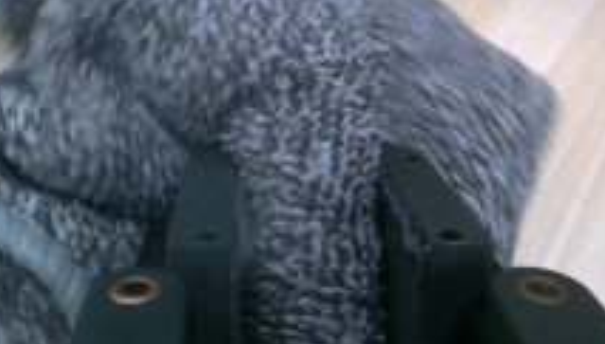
Find the depth of the grey knitted cloth @ (237, 55). No need to be exact. Answer in a sentence.
I'd estimate 3 in.
Is the spot at (257, 319) more distant from the camera than 5 in? Yes or no?
No
Which is the more faraway one, the spot at (509, 206) or the spot at (58, 274)? Answer in a sentence.
That's the spot at (509, 206).
What depth would a depth sensor at the camera report for the spot at (220, 95)? No need to be exact. Tell me briefly.
3 in from the camera.
Tell me the distance from the viewpoint to the spot at (311, 61). No need to be exact. Tell me briefly.
Close to 4 in.
What is the depth value of the spot at (444, 63)? No need to be exact. Tell me briefly.
Around 4 in.
Between the spot at (58, 274) and the spot at (450, 211), how far is it? No need to be exact. Tell me briefly.
2 in or so.
